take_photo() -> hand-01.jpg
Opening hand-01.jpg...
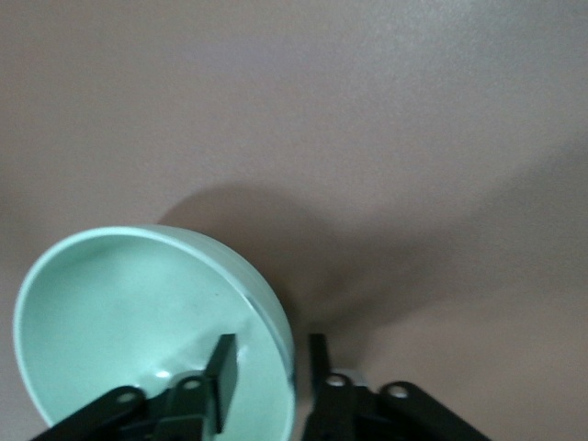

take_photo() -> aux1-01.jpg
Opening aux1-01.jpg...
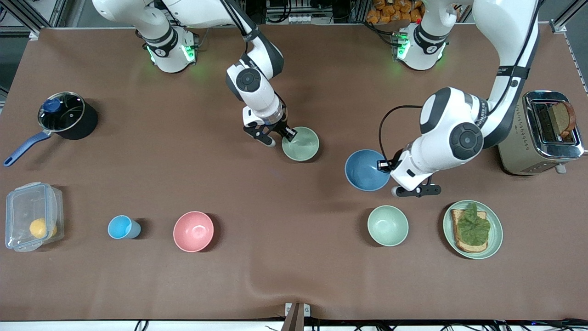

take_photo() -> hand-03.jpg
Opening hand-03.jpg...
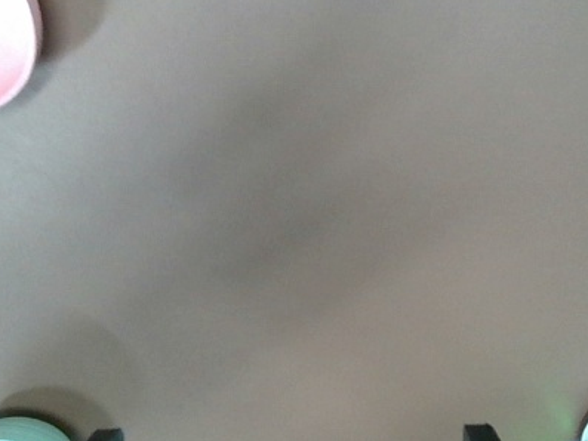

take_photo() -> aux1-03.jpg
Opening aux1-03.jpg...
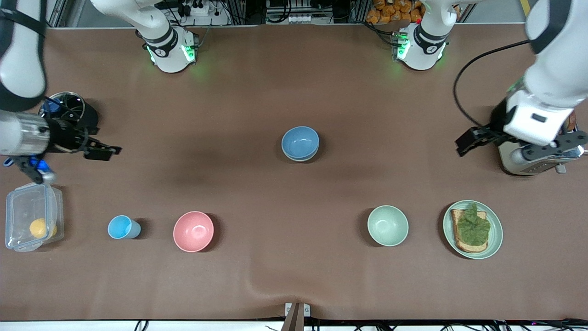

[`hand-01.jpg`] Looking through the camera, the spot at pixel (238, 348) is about 183 millimetres away.
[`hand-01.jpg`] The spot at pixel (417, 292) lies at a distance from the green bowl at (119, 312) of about 150 millimetres.
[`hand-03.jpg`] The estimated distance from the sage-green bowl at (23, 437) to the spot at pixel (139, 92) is 364 millimetres.
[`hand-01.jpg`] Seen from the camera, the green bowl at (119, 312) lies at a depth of 179 millimetres.
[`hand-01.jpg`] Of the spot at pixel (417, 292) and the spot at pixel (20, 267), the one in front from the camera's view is the spot at pixel (417, 292).
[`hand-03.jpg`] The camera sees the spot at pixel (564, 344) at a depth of 574 millimetres.
